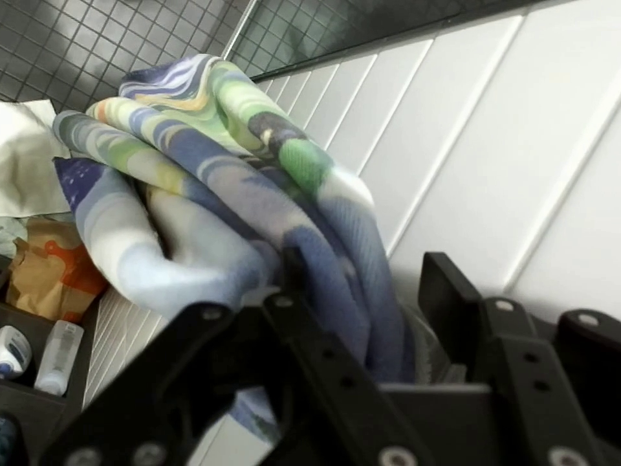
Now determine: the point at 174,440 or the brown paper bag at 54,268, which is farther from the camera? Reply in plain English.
Looking at the point at 174,440 and the brown paper bag at 54,268, the one further back is the brown paper bag at 54,268.
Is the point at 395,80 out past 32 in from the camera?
No.
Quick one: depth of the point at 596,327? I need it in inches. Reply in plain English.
The point at 596,327 has a depth from the camera of 4.7 in.
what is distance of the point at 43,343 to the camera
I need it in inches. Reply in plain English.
The distance from the camera to the point at 43,343 is 37.0 in.
